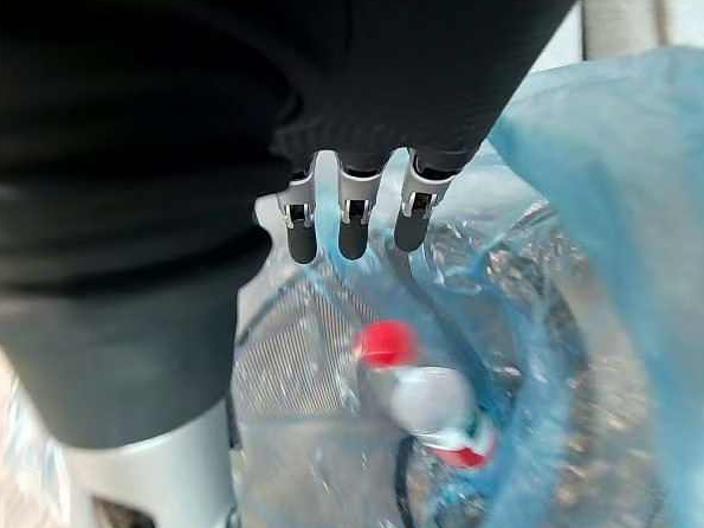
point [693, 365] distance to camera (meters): 0.143
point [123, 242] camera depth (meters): 0.050
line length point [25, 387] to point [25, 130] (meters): 0.047
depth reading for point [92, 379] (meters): 0.058
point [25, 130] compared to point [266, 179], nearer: point [25, 130]
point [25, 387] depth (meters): 0.060
